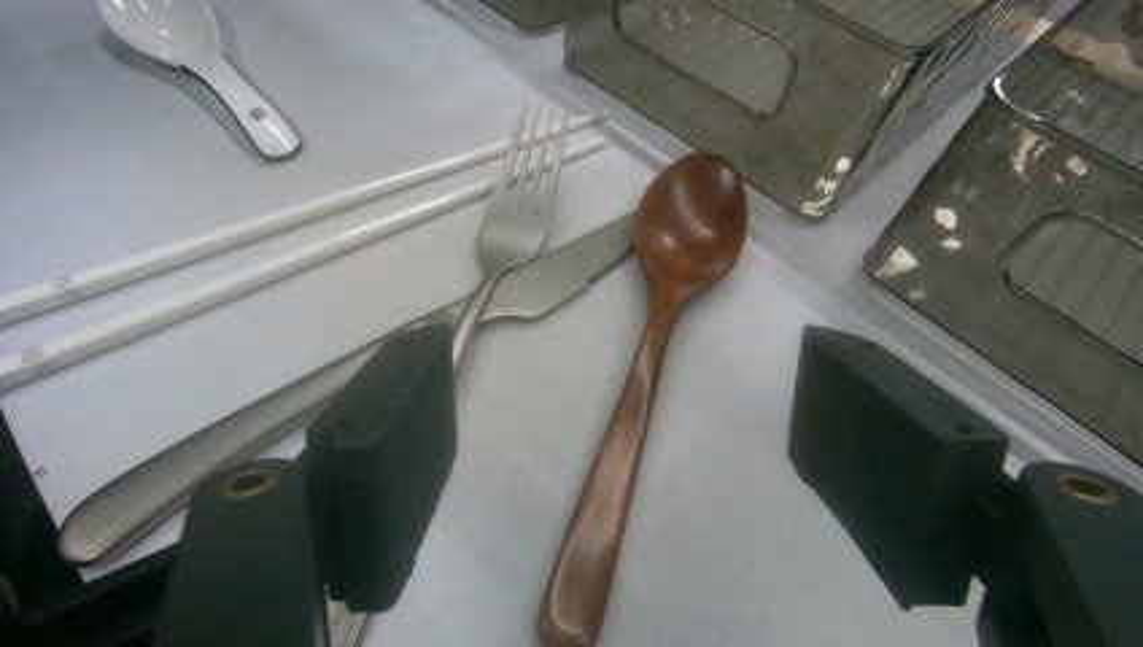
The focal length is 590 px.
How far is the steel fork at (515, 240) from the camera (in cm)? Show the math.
Real size ≈ 2.2 cm
Opposite edges: (480, 229), (536, 248)
Size in pixels = √((536 - 480)² + (248 - 229)²) = 59 px
Depth = focal length · real size / size in pixels = 590 · 2.2 / 59 = 22.0 cm
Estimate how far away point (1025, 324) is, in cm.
18.7
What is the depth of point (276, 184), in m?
0.228
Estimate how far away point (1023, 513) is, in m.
0.062
